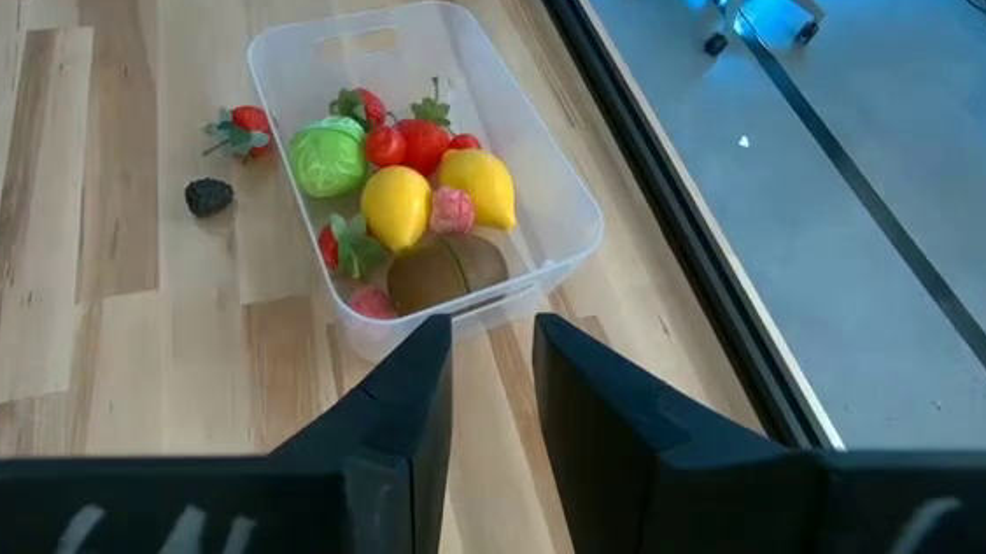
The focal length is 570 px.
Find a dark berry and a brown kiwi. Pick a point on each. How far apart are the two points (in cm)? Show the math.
Dark berry: pixel (211, 193), depth ≈ 33.7 cm
Brown kiwi: pixel (440, 270), depth ≈ 30.2 cm
Offset in the image plane ≈ 14.4 cm
Depth offset = 33.7 − 30.2 = 3.5 cm
Distance = √(offset in the image plane² + depth offset²) = √(14.4² + 3.5²) = 14.8 cm
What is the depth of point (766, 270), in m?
1.416
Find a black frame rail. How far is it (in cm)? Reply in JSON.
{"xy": [647, 153], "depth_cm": 39.9}
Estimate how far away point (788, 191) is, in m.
1.563
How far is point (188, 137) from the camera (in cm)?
37.5
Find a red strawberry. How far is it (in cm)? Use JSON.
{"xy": [240, 132], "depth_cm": 35.1}
